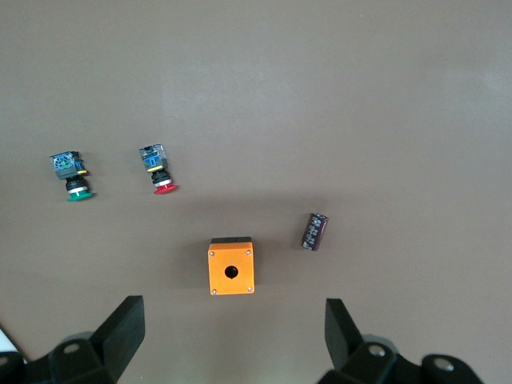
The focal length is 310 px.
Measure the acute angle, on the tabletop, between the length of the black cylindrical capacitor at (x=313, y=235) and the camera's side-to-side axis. 73 deg
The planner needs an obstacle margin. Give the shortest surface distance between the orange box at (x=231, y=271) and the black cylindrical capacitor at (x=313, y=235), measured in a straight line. 9 cm
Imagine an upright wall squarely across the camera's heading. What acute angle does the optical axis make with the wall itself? 11 deg
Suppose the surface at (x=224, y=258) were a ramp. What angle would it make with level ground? 3 deg
